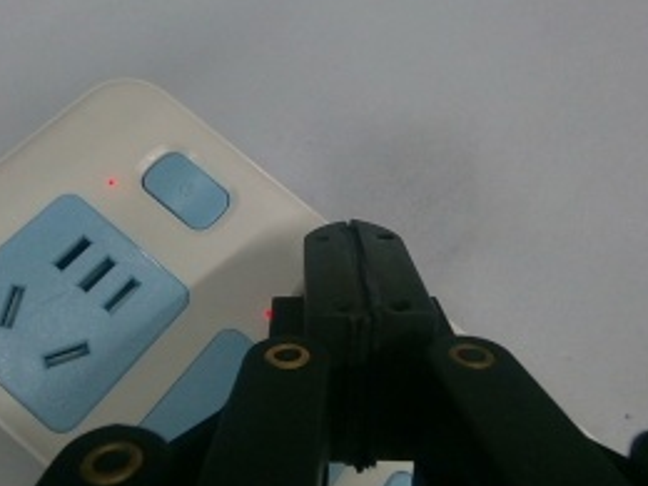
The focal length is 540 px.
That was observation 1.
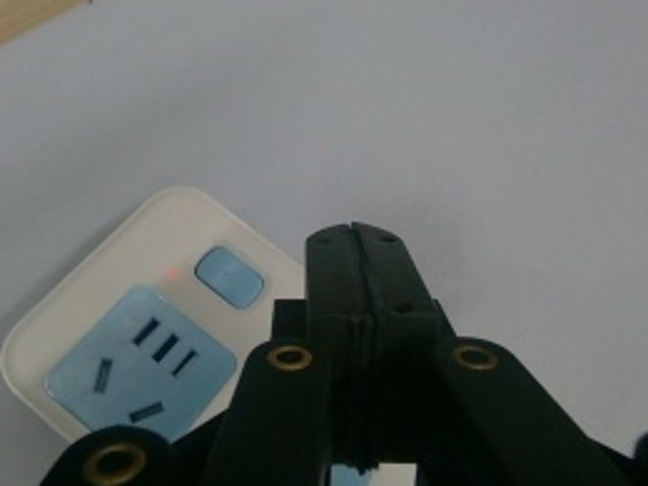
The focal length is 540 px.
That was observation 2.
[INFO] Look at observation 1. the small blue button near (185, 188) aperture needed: 1.2 centimetres.
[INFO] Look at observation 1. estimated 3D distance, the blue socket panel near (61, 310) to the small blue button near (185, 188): 3.5 centimetres.
